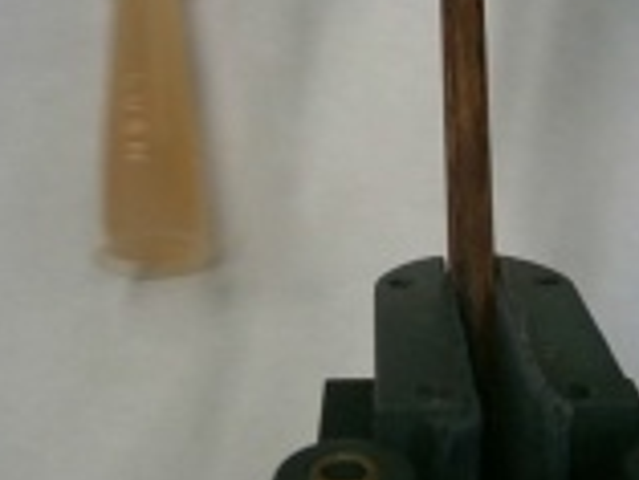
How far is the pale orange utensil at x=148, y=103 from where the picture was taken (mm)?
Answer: 179mm
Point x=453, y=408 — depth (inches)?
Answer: 3.0in
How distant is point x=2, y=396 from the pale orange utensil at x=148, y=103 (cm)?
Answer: 6.3cm
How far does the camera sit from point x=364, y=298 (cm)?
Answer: 17.0cm
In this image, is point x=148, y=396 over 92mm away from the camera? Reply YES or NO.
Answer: YES
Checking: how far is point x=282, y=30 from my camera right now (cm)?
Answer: 19.3cm
